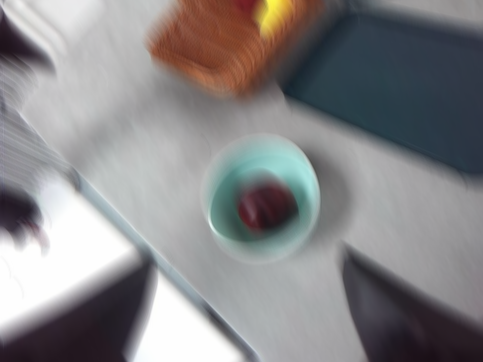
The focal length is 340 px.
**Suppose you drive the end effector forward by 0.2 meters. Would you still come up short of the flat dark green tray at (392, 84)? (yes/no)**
yes

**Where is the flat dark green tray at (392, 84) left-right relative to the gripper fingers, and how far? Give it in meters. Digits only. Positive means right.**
+0.165

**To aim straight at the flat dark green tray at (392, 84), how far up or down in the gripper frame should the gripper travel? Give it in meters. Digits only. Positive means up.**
+0.033

